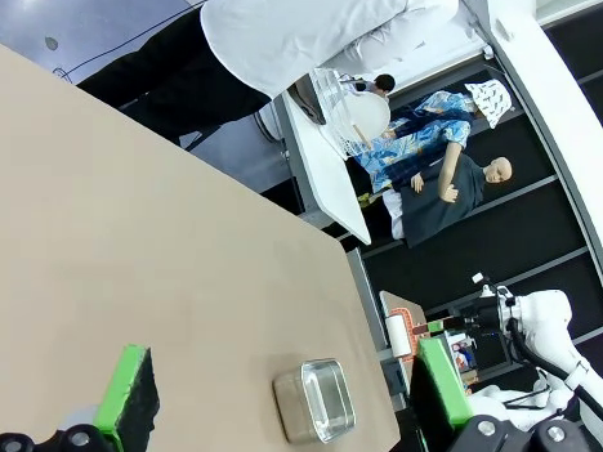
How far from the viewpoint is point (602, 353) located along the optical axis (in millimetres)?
2636

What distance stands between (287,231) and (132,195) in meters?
0.487

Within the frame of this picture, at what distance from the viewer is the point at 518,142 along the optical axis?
3.135 m

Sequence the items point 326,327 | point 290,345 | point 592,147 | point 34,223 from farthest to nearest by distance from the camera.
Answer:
1. point 592,147
2. point 326,327
3. point 290,345
4. point 34,223

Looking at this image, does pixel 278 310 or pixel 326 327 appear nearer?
pixel 278 310

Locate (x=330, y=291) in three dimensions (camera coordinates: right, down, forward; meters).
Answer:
(0.069, 0.154, 1.091)

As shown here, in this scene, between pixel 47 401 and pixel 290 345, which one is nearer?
pixel 47 401

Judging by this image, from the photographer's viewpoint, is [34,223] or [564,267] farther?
[564,267]

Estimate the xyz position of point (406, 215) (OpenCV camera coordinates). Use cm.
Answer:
(67.0, -6.5, 293.7)

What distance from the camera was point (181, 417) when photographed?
0.463 metres

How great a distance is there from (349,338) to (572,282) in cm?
246.6

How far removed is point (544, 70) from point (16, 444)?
366.9 cm

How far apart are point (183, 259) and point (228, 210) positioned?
19.3cm

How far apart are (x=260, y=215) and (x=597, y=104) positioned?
3033 mm

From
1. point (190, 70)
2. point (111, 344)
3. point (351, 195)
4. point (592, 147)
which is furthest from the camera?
point (592, 147)

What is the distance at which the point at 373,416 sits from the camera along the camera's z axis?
1.022 meters

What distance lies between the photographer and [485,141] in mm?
3251

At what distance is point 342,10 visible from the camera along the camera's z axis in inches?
39.81

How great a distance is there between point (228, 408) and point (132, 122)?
399mm

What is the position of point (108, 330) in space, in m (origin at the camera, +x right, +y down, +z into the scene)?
(-0.186, 0.102, 0.421)

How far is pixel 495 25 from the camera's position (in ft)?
10.311

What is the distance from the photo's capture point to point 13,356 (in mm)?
308

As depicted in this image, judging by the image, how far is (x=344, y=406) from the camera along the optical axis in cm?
76.9
